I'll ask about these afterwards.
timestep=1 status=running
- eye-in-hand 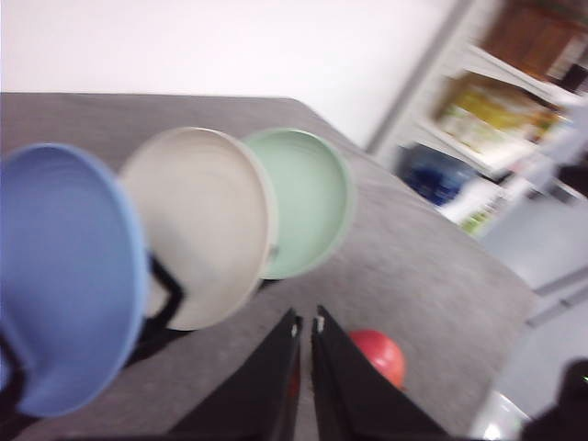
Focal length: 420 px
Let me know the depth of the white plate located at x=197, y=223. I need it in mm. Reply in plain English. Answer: Roughly 450 millimeters from the viewpoint.
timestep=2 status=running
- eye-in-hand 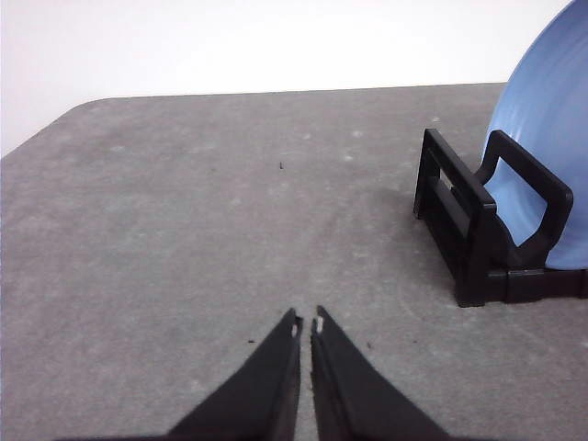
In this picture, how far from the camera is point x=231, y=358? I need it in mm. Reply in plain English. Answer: Estimated at 251 millimeters.
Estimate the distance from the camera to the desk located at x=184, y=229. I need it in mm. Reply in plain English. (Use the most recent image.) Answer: 370 millimeters or so.
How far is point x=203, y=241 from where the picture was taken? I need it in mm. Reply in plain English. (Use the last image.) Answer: Depth: 354 millimeters.
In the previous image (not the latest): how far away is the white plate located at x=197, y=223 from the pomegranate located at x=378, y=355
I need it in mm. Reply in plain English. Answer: Approximately 243 millimeters.
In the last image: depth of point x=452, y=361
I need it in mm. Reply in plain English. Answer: Estimated at 243 millimeters.
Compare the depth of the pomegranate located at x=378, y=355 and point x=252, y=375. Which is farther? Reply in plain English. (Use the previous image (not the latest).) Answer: Probably the pomegranate located at x=378, y=355.
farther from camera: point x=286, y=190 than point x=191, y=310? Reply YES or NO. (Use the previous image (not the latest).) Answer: YES
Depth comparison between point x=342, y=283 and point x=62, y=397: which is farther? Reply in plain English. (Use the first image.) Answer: My answer is point x=342, y=283.
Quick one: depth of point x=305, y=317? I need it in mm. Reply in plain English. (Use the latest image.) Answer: That's 118 millimeters.
